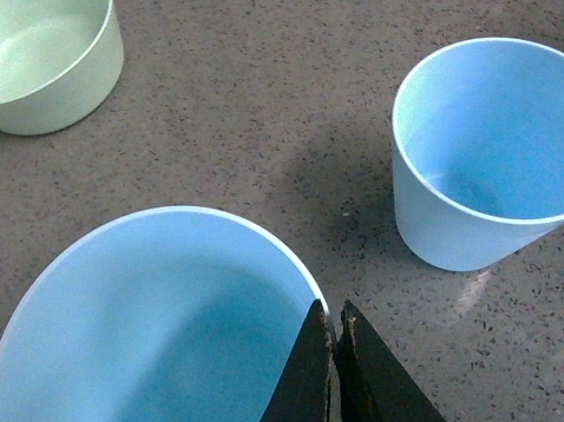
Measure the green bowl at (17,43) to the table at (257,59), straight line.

16.2 cm.

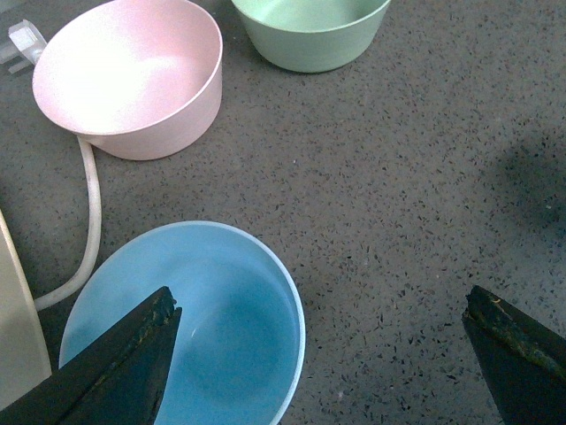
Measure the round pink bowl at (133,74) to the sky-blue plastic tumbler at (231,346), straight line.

21.4 cm.

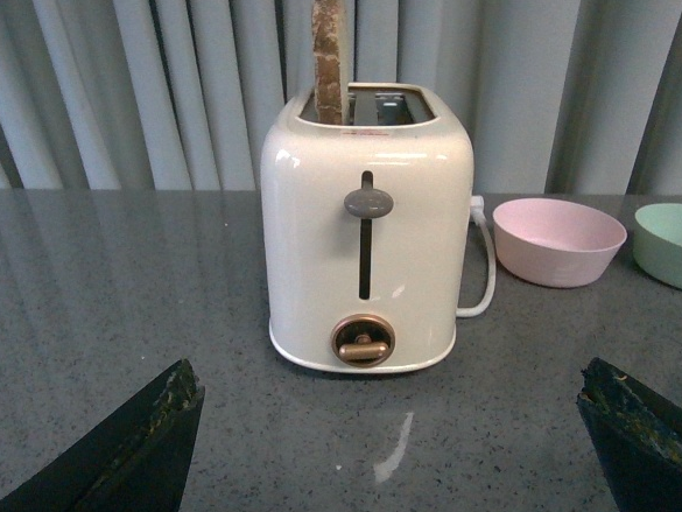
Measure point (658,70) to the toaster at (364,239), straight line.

50.5 cm.

